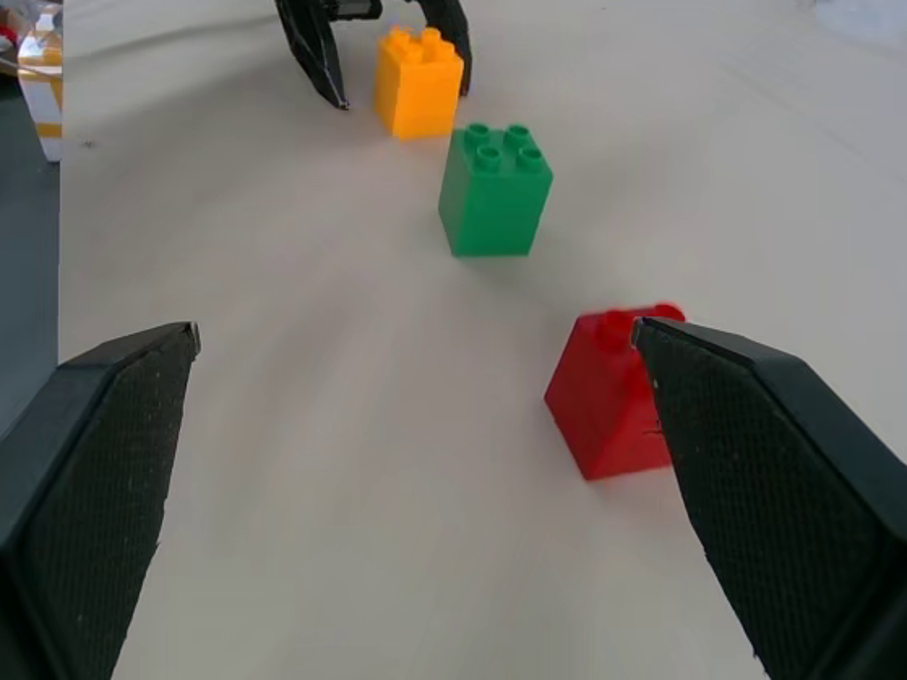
For a two-finger grasp, how wide is the green cube at <498, 176>? Give it in inches. Answer in JSON. -> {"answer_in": 1.6}
